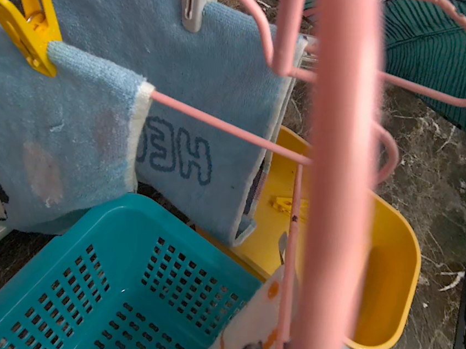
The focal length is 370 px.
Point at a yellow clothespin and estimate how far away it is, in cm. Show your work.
Position in the image: (30, 30)
Endpoints: (8, 35), (52, 4)
Apparent size = sqrt((52 - 8)^2 + (35 - 4)^2) = 54 px
Real size: about 2.3 cm
Depth = focal length * real size / apparent size = 370 * 2.3 / 54 = 15.8 cm
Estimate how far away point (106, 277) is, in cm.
32.1
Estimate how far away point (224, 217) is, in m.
0.310
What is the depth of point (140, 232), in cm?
30.1
